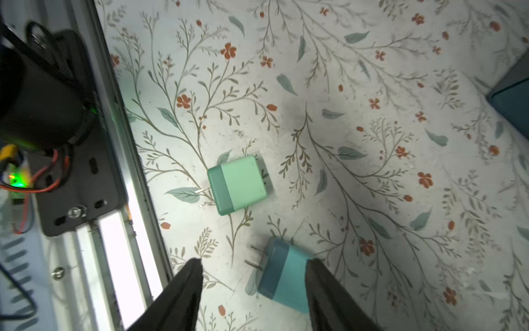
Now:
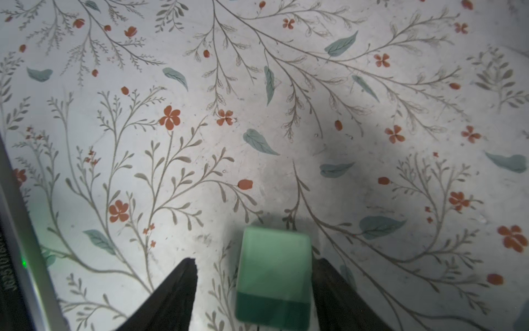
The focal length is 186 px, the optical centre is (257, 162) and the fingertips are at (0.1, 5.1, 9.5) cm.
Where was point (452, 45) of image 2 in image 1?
[427, 59]
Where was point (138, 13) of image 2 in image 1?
out of view
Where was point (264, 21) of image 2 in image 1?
[307, 4]
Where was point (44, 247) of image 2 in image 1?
[128, 110]
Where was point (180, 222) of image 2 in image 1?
[224, 119]
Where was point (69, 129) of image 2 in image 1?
[153, 38]
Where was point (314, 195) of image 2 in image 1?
[314, 125]
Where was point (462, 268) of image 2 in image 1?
[391, 188]
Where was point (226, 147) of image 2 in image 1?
[264, 81]
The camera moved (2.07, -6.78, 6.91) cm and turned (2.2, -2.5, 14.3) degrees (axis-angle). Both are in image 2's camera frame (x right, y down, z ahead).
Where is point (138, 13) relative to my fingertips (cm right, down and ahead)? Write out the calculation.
In image 1: out of view, so can't triangulate
Depth ≈ 18.5 cm
Right of the camera ≈ -11.8 cm
Down from the camera ≈ -13.9 cm
From the fingertips = (right, down, depth) - fingertips = (-11.8, -13.9, 18.5) - (0.1, 5.1, 9.5) = (-11.9, -19.0, 9.0) cm
If I closed now, would that point be between the fingertips? no
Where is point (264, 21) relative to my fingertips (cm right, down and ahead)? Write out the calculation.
In image 1: (307, 4)
Lens distortion: small, but non-square pixels can throw off triangulation
Depth ≈ 17.4 cm
Right of the camera ≈ 0.7 cm
Down from the camera ≈ -12.4 cm
From the fingertips = (right, down, depth) - fingertips = (0.7, -12.4, 17.4) - (0.1, 5.1, 9.5) = (0.6, -17.5, 7.9) cm
If I closed now, would that point be between the fingertips? no
